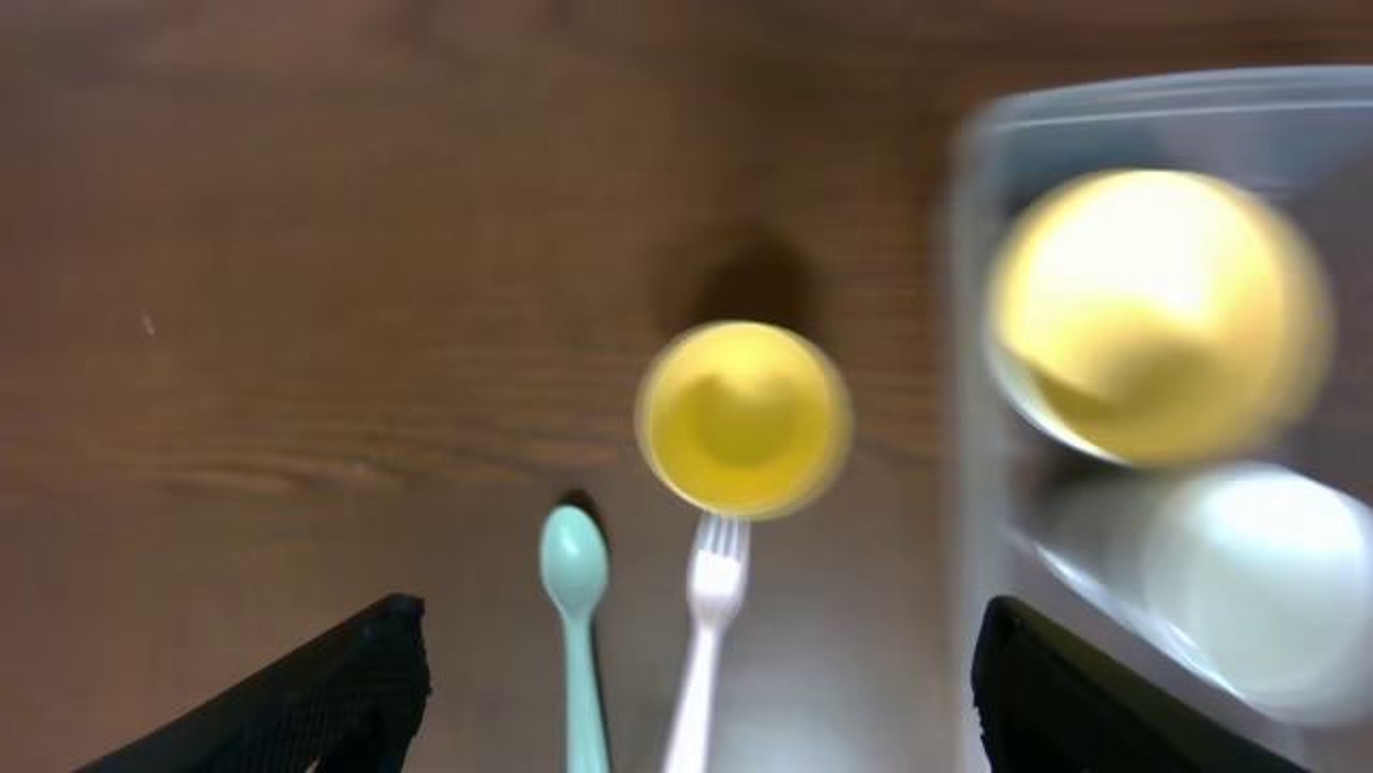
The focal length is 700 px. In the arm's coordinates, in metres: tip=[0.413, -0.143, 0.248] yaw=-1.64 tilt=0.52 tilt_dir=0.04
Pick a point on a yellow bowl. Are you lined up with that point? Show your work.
Yellow bowl: at (741, 411)
Going straight down, the gripper lands at: (716, 503)
Offset right in the picture ≈ 0.009 m
Offset up in the picture ≈ 0.037 m
Picture right, in the arm's axes = (cos(yaw), sin(yaw)) = (cos(-1.64), sin(-1.64)) = (-0.069, -0.998)
Picture up, in the arm's axes = (-sin(yaw), cos(yaw)) = (0.998, -0.069)
Move = offset right · picture right + offset up · picture up = 0.009 · (-0.069, -0.998) + 0.037 · (0.998, -0.069) = (0.036, -0.012) m
Goal = tip + move = (0.413, -0.143) + (0.036, -0.012) = (0.449, -0.155) m
Distance to move = √(0.036² + (-0.012)²) = 0.038 m
Lined up (within 0.02 m)? 0.038 ≥ 0.02, so no
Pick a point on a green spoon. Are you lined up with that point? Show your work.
Green spoon: at (573, 567)
Going straight down, the gripper lands at: (716, 503)
Offset right in the picture ≈ -0.073 m
Offset up in the picture ≈ -0.040 m
Picture right, in the arm's axes = (cos(yaw), sin(yaw)) = (cos(-1.64), sin(-1.64)) = (-0.069, -0.998)
Picture up, in the arm's axes = (-sin(yaw), cos(yaw)) = (0.998, -0.069)
Move = offset right · picture right + offset up · picture up = -0.073 · (-0.069, -0.998) + (-0.040) · (0.998, -0.069) = (-0.035, 0.076) m
Goal = tip + move = (0.413, -0.143) + (-0.035, 0.076) = (0.378, -0.067) m
Distance to move = √((-0.035)² + 0.076²) = 0.084 m
Lined up (within 0.02 m)? 0.084 ≥ 0.02, so no
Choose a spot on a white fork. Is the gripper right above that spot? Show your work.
White fork: at (717, 578)
Going straight down, the gripper lands at: (716, 503)
Offset right in the picture ≈ -0.001 m
Offset up in the picture ≈ -0.044 m
Picture right, in the arm's axes = (cos(yaw), sin(yaw)) = (cos(-1.64), sin(-1.64)) = (-0.069, -0.998)
Picture up, in the arm's axes = (-sin(yaw), cos(yaw)) = (0.998, -0.069)
Move = offset right · picture right + offset up · picture up = -0.001 · (-0.069, -0.998) + (-0.044) · (0.998, -0.069) = (-0.044, 0.004) m
Goal = tip + move = (0.413, -0.143) + (-0.044, 0.004) = (0.369, -0.139) m
Distance to move = √((-0.044)² + 0.004²) = 0.044 m
Lined up (within 0.02 m)? 0.044 ≥ 0.02, so no
